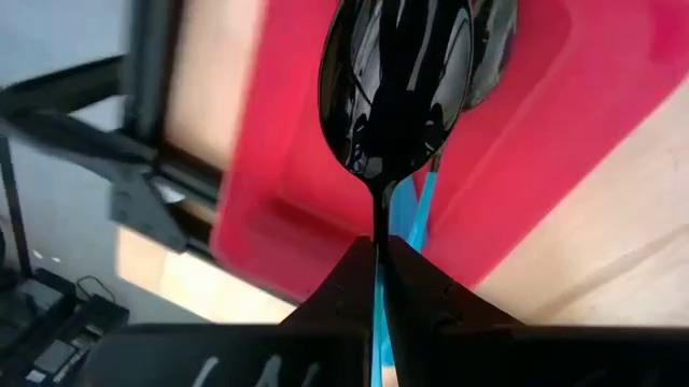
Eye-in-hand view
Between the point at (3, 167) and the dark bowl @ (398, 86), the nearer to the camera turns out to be the dark bowl @ (398, 86).
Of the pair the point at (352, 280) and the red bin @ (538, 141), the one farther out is the red bin @ (538, 141).
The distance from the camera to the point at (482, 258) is 9 inches.
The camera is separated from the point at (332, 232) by 9 inches.
